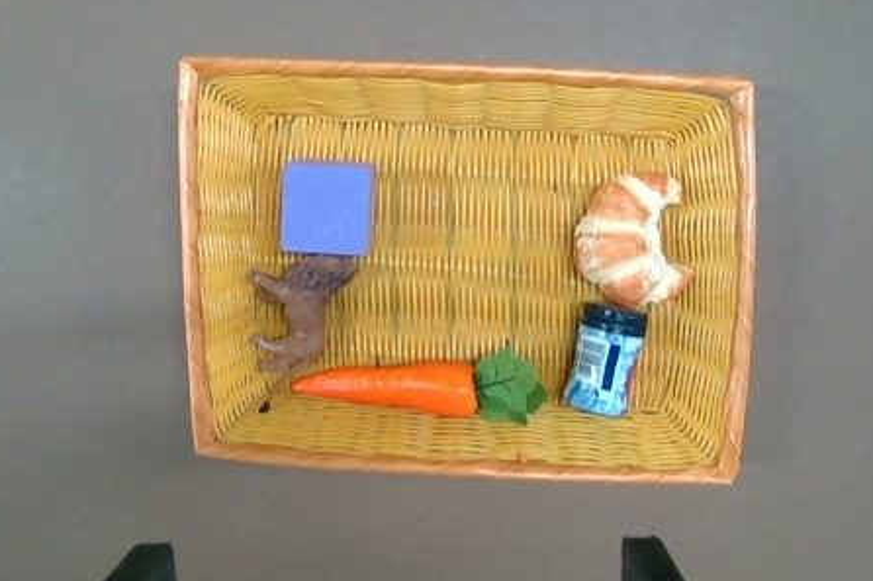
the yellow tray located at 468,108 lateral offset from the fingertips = 26 millimetres right.
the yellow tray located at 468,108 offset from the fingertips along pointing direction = 398 millimetres.
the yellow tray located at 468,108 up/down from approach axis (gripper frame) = 134 millimetres up.
